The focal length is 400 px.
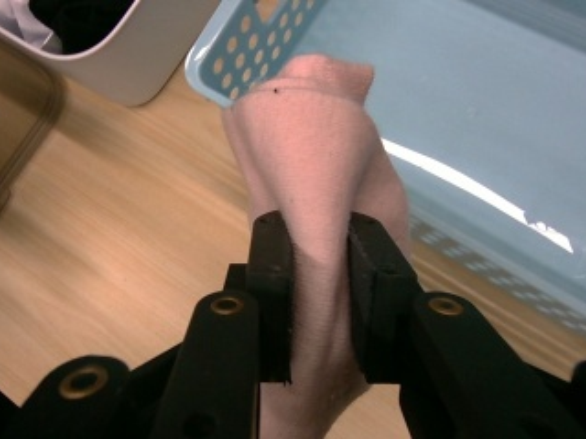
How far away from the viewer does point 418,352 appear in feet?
0.23

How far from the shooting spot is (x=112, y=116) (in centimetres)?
30.6

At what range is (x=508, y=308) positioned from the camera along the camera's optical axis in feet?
0.83

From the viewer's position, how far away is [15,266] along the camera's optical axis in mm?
291

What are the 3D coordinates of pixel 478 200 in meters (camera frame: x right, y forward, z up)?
(0.122, 0.266, 0.013)

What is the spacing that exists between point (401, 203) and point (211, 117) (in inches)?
8.20

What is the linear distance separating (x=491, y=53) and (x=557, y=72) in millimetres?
44

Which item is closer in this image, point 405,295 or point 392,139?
point 405,295

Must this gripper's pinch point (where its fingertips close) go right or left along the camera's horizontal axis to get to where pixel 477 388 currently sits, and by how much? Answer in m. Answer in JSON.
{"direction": "right", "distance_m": 0.019}

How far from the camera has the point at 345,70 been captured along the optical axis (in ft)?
0.42

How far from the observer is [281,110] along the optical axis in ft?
0.32

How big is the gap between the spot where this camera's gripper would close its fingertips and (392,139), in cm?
18.8

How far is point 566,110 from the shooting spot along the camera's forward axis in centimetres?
27.0

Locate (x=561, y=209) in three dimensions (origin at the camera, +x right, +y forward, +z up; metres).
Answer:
(0.172, 0.260, 0.006)

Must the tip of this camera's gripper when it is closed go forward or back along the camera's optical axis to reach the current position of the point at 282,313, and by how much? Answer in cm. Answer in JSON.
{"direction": "back", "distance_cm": 3.6}

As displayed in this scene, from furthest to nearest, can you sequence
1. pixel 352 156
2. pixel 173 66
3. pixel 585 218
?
1. pixel 173 66
2. pixel 585 218
3. pixel 352 156

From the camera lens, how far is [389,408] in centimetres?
25.0

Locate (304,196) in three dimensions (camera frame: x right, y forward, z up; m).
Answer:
(0.003, 0.094, 0.005)

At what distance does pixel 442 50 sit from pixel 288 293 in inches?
10.69

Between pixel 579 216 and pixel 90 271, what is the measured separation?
0.33 m

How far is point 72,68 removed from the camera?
0.786 ft

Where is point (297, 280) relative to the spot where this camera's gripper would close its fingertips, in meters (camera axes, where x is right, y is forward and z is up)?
(-0.004, -0.022, -0.008)

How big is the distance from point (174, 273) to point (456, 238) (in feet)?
0.61

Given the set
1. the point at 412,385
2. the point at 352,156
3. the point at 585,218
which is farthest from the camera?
the point at 585,218

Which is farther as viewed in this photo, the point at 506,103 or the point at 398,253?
the point at 506,103

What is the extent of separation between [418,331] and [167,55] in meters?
0.28
